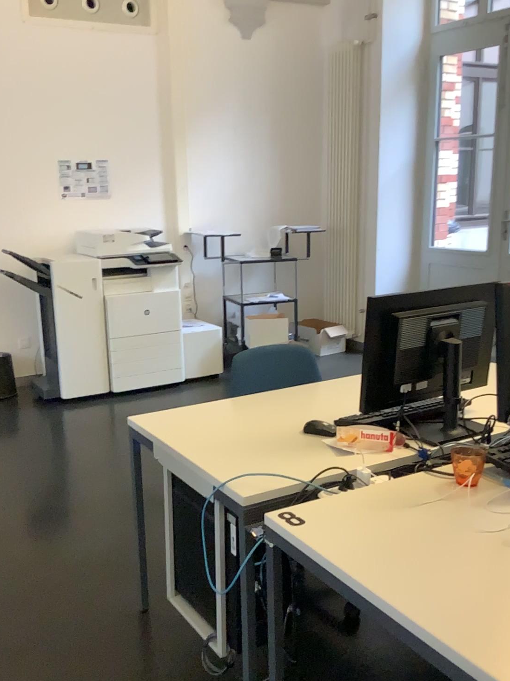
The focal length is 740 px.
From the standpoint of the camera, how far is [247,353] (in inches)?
118

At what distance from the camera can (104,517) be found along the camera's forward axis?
341cm

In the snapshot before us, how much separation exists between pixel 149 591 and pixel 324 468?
39.6 inches

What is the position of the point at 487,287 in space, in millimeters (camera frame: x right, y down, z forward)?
(642, -145, 2062)

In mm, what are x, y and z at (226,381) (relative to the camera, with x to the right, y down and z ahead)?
(-112, 163, 2924)

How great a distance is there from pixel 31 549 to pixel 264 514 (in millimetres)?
1678

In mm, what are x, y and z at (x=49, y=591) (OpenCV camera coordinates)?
(-783, 951, 2782)

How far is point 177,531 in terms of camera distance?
237 centimetres

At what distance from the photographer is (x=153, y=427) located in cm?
240

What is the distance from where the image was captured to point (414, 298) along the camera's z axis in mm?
2235

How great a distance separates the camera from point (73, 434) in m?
4.61

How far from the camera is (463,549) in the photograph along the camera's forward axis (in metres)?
1.59

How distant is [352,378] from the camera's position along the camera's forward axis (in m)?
3.02

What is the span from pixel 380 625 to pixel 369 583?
109 centimetres

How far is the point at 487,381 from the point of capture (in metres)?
2.14
